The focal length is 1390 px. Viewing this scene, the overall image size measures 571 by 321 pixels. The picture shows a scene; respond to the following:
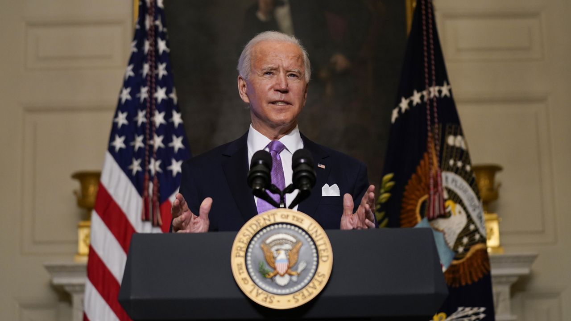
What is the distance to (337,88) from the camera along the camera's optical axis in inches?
430

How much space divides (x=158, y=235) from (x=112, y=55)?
26.3 ft

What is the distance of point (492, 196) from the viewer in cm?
1008

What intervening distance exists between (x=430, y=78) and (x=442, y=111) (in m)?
0.30

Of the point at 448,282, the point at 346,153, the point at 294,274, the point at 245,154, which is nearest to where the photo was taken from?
the point at 294,274

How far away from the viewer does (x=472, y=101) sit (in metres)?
11.1

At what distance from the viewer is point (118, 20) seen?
36.8 feet

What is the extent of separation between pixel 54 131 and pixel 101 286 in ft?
8.08

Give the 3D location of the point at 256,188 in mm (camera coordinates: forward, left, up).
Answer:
(3379, 70, -68)

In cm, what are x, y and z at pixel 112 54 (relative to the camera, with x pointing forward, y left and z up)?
(1113, 138, 85)

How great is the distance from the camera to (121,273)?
8.98 metres

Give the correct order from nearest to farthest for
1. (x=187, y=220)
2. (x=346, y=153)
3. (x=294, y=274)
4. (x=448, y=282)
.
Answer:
1. (x=294, y=274)
2. (x=187, y=220)
3. (x=448, y=282)
4. (x=346, y=153)

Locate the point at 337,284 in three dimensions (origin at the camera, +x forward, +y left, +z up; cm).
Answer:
(319, -12, -28)

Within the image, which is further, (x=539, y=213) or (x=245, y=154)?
(x=539, y=213)

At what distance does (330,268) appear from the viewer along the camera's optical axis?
124 inches

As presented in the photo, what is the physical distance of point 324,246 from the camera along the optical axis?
3.16 metres

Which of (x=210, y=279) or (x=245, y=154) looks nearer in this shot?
(x=210, y=279)

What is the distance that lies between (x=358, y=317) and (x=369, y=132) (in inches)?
299

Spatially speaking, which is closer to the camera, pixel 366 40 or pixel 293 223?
pixel 293 223

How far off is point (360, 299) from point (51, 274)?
6.92 m

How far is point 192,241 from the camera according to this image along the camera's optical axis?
3254 millimetres

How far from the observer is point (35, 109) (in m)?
11.0

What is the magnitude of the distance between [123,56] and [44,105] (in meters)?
0.73
